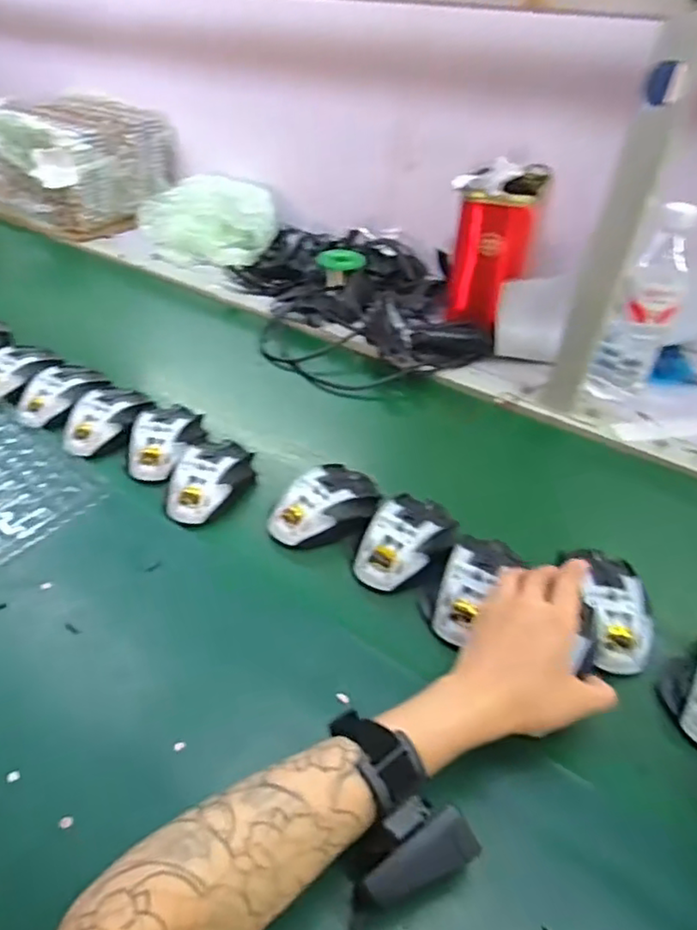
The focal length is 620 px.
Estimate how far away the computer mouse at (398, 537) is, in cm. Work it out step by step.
Edges: (356, 578), (440, 505)
True span: about 10.2 cm
Span in pixels = sqrt((440 - 356)^2 + (578 - 505)^2) = 111 px
Depth = focal length * true span / span in pixels = 620 * 10.2 / 111 = 57.0 cm
